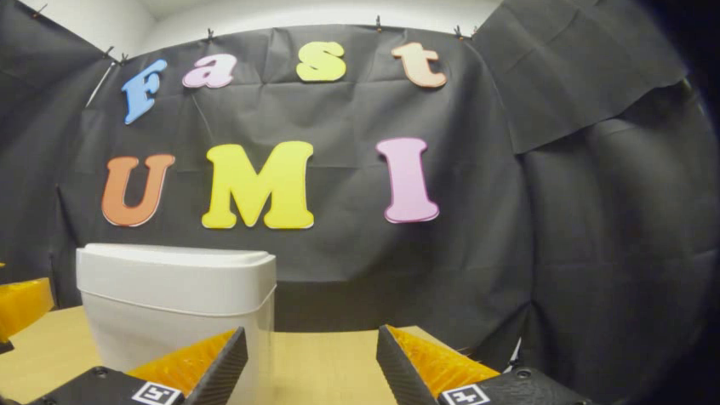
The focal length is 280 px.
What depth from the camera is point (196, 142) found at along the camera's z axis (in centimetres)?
77.2

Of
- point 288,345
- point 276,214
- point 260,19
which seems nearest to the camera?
point 288,345

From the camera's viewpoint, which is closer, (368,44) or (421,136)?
(421,136)

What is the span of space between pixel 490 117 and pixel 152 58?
1511 millimetres

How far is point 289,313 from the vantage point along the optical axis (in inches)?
26.61

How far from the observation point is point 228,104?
806mm

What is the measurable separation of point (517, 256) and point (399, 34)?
106.2 cm

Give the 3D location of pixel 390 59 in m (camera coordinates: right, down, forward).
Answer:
(0.139, -0.624, 0.909)

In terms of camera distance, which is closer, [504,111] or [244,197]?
[244,197]

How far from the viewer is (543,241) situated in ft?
2.334

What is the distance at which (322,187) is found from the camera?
2.531 feet

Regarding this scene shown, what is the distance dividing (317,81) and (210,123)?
41.4 cm

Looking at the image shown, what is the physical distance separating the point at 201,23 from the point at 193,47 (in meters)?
0.534

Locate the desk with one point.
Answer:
[322, 399]

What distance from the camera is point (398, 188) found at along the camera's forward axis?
2.540 ft

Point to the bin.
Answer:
(177, 331)

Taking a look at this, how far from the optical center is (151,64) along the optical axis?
83.1 cm

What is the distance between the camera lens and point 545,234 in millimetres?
705

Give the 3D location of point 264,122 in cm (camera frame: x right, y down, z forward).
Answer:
(-30.4, -30.3, 81.0)
